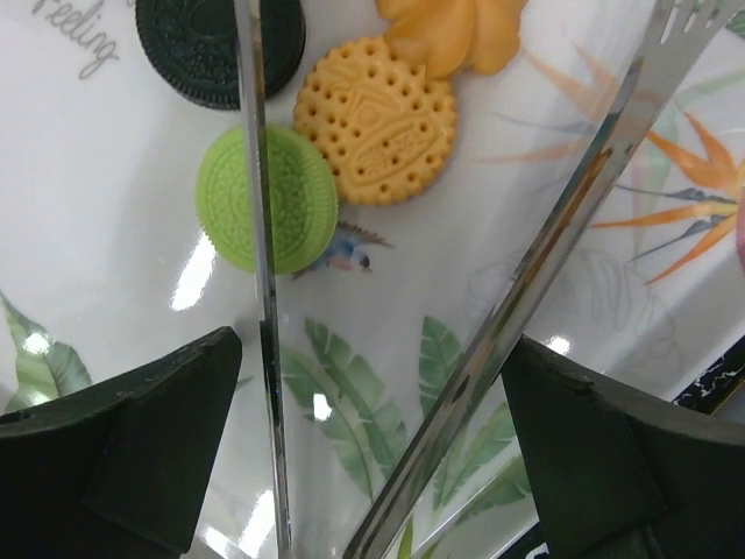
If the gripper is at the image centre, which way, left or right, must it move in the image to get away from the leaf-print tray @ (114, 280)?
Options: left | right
right

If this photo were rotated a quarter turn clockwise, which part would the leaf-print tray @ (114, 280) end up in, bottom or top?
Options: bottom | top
top

